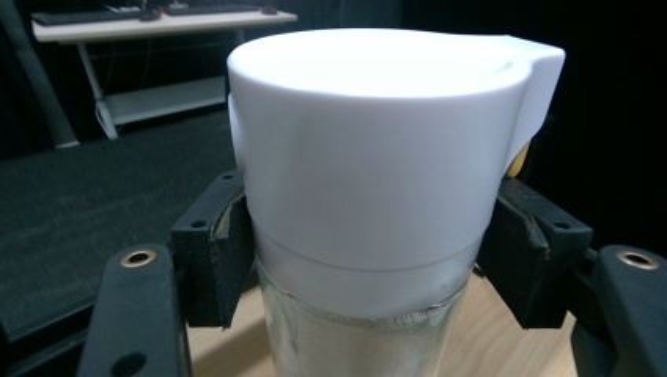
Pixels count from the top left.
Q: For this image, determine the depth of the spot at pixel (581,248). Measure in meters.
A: 0.071 m
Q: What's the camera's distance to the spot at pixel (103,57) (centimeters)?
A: 150.2 cm
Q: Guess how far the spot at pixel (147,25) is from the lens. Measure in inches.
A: 50.4 in
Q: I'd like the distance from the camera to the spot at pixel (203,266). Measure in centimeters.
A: 7.2 cm
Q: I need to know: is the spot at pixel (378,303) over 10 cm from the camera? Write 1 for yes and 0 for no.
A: 0
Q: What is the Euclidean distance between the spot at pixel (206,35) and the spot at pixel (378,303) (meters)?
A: 1.845 m
